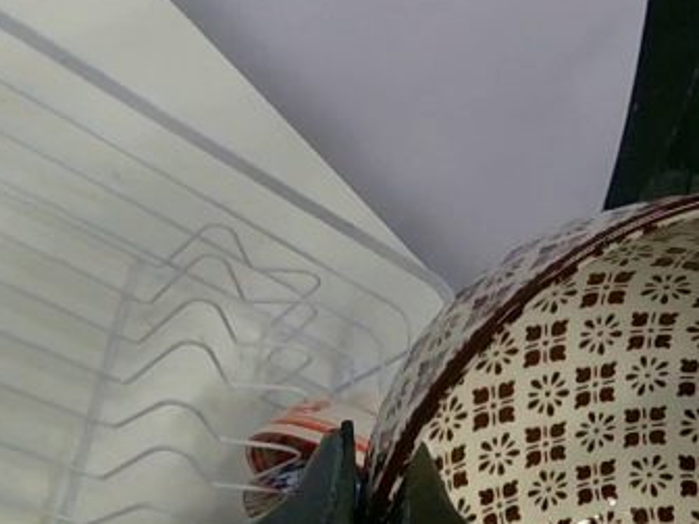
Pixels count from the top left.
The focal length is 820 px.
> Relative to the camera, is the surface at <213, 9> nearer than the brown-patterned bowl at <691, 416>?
No
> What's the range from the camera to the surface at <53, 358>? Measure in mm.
476
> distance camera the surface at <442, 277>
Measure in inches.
32
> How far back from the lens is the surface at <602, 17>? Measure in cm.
66
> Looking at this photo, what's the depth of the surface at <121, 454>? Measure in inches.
18
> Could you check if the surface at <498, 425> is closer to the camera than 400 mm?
Yes
